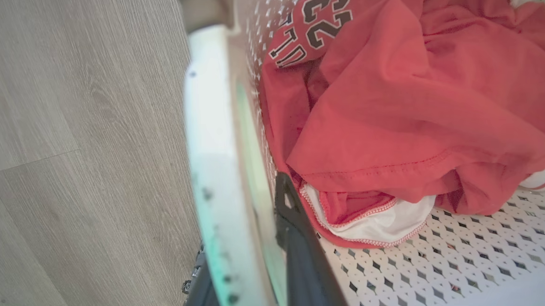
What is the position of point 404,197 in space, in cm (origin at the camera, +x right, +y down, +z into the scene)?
(9.3, 3.2, 16.0)

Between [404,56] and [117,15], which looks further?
[117,15]

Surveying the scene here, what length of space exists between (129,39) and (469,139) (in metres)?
0.446

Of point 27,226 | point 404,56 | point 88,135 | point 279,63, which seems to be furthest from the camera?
point 27,226

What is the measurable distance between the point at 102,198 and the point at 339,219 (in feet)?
1.487

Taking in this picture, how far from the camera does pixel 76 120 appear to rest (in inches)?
14.93

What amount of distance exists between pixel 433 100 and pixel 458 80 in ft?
0.098

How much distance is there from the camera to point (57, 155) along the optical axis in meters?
0.392

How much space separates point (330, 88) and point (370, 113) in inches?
1.04

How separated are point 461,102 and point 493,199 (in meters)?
0.104

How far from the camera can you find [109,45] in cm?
35.2

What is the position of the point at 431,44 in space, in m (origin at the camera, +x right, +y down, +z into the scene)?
(0.098, -0.067, 0.136)

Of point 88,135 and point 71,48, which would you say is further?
point 88,135

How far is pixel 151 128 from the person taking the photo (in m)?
0.395

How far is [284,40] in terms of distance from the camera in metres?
0.136

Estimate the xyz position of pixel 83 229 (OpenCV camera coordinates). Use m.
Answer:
(-0.376, 0.152, 0.441)

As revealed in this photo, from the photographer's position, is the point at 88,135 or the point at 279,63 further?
the point at 88,135

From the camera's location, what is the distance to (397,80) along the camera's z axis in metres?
0.105

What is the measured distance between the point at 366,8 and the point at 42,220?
623 mm

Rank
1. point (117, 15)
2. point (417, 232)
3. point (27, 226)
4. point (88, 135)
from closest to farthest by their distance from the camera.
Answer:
1. point (417, 232)
2. point (117, 15)
3. point (88, 135)
4. point (27, 226)

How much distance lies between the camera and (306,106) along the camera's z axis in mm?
156

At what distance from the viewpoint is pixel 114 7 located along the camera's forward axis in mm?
339

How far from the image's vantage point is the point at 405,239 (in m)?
0.173
